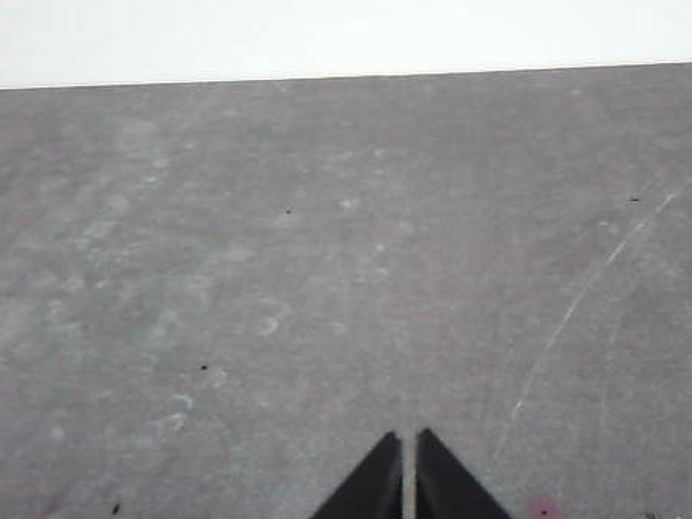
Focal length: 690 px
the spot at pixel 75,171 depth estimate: 0.542 m.
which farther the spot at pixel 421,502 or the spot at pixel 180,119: The spot at pixel 180,119.
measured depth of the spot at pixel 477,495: 0.094 m.
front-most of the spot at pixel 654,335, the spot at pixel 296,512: The spot at pixel 296,512.
